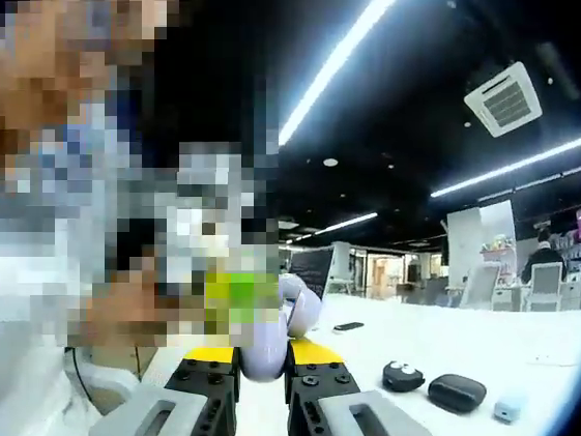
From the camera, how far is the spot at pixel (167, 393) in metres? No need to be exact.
0.04 m

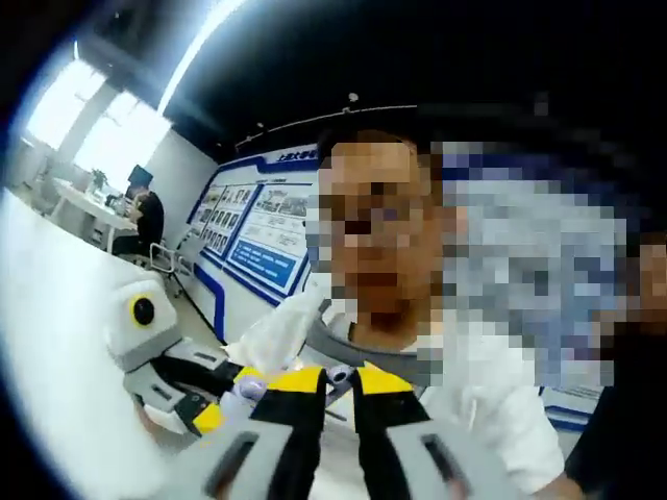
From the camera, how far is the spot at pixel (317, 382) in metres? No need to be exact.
0.09 m

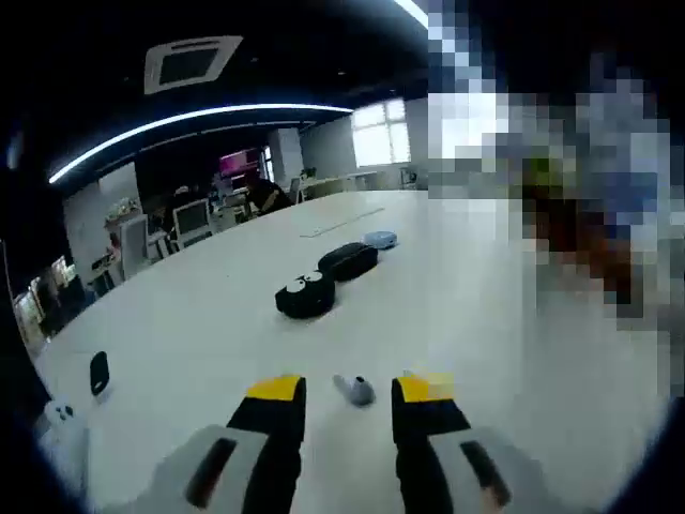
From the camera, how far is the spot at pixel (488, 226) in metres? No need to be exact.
0.42 m

